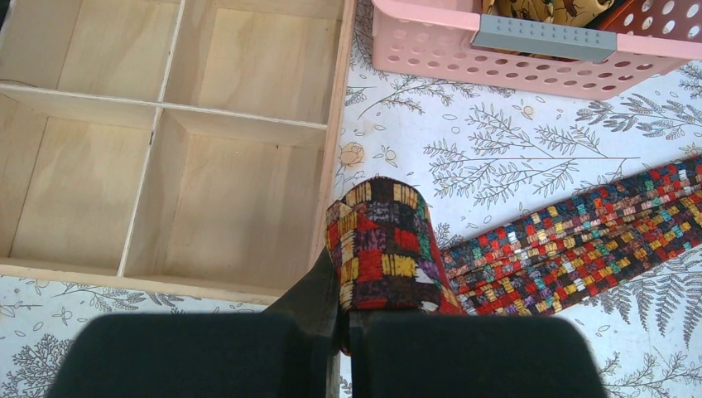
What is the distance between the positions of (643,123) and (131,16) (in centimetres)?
41.8

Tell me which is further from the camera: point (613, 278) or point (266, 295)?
point (613, 278)

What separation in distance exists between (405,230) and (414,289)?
1.6 centimetres

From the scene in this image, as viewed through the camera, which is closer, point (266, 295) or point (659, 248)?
point (266, 295)

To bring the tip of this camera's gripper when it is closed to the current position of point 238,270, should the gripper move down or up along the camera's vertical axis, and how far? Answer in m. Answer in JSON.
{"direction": "down", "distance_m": 0.029}

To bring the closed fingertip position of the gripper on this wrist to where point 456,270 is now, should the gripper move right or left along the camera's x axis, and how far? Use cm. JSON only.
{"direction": "right", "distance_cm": 7.5}

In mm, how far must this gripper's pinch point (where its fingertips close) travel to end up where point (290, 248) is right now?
112

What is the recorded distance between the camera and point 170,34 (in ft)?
0.92

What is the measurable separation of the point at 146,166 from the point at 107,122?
0.08 m

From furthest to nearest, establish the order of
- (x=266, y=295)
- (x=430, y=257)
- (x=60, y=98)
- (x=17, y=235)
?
(x=17, y=235)
(x=60, y=98)
(x=266, y=295)
(x=430, y=257)

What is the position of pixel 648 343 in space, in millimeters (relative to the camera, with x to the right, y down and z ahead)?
(211, 100, 251)

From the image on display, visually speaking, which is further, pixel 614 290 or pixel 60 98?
pixel 614 290

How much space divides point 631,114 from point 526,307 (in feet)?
0.59

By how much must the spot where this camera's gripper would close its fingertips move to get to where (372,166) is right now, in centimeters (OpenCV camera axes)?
(1.7, -4.6, 11.9)

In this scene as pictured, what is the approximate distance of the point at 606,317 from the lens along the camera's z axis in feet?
0.83

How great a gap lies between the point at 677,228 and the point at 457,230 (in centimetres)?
15.9

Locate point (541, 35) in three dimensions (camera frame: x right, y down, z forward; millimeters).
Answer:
(106, -94, 198)

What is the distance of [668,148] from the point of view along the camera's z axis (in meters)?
0.28

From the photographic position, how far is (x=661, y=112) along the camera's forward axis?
0.28 m

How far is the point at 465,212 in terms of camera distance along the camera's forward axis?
10.40 inches

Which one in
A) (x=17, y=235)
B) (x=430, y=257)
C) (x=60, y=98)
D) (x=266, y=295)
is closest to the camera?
(x=430, y=257)

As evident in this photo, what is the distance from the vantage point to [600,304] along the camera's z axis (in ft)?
0.84

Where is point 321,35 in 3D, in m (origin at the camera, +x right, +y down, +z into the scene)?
(-0.025, -0.134, 0.283)

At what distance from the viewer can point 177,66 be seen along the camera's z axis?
23.5 cm

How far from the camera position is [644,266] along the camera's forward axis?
0.820 feet

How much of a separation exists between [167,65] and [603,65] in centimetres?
28.4

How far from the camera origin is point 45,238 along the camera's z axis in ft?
0.81
